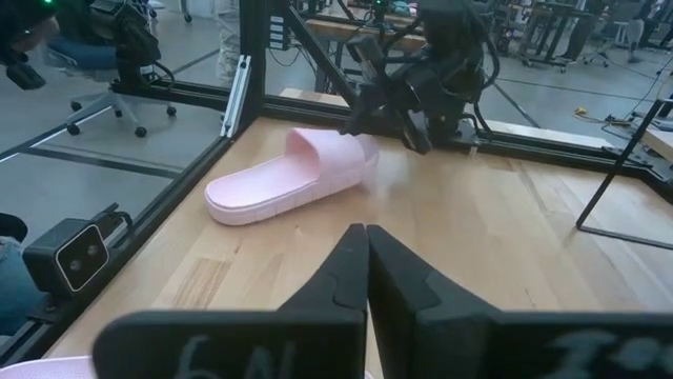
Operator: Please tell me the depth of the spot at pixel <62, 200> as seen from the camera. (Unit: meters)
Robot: 1.61 meters
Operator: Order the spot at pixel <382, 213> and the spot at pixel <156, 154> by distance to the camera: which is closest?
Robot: the spot at pixel <382, 213>
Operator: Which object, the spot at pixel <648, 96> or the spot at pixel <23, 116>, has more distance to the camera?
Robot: the spot at pixel <648, 96>
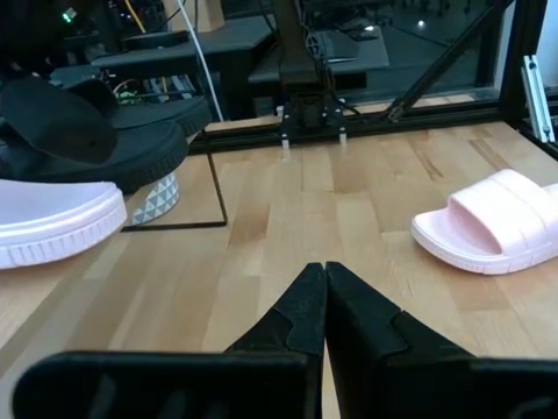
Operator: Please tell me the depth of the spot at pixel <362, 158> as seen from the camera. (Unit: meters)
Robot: 0.63 meters
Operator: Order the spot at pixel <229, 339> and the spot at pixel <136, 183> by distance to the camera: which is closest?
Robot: the spot at pixel <136, 183>
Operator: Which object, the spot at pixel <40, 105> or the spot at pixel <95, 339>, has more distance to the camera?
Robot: the spot at pixel <95, 339>
